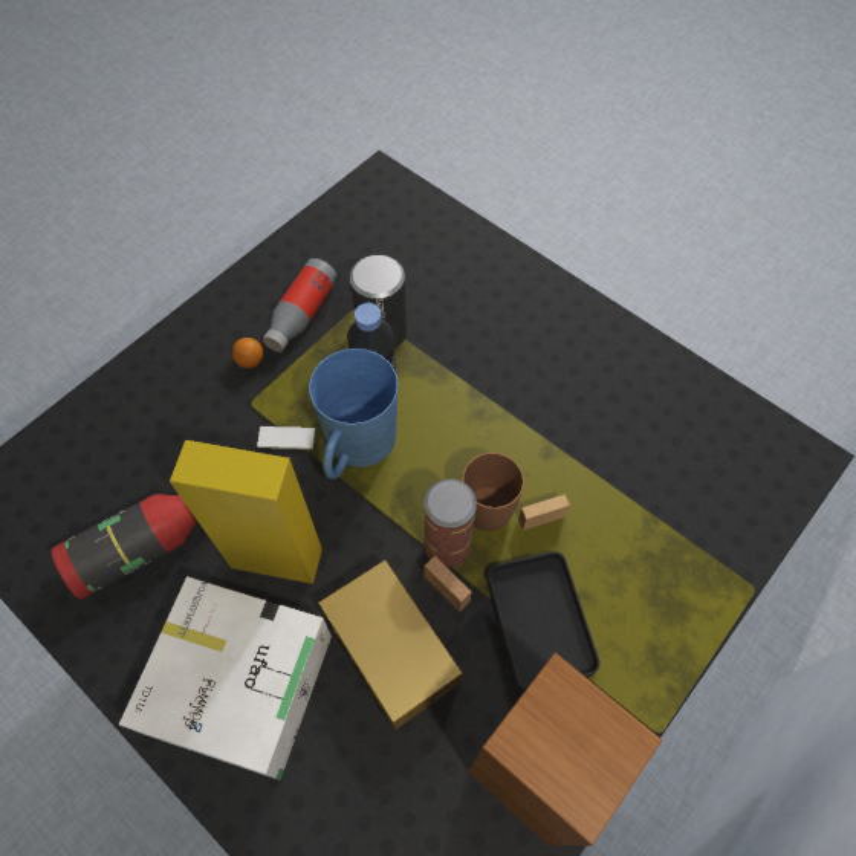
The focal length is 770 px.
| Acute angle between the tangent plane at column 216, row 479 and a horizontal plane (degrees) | 0 degrees |
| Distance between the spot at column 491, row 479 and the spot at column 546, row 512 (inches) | 3.1 inches |
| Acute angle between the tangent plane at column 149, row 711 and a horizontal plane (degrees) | 0 degrees |
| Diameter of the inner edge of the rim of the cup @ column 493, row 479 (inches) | 2.5 inches |
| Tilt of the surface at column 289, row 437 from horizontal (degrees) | 0 degrees |
